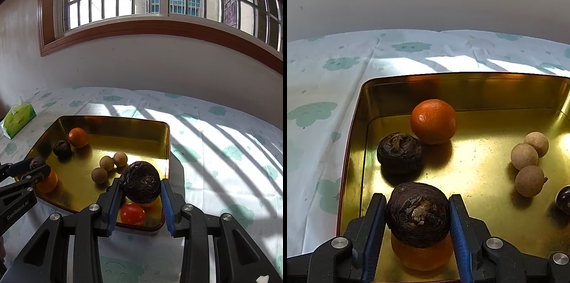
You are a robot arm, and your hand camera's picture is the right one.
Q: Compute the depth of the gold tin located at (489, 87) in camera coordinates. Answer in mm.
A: approx. 225 mm
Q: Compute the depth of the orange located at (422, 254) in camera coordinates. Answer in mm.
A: approx. 119 mm
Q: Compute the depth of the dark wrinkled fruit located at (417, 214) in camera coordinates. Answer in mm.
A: approx. 104 mm
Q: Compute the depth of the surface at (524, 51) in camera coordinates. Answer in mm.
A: approx. 375 mm
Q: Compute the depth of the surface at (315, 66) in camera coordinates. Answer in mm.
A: approx. 333 mm
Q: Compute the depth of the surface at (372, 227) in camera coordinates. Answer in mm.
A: approx. 86 mm
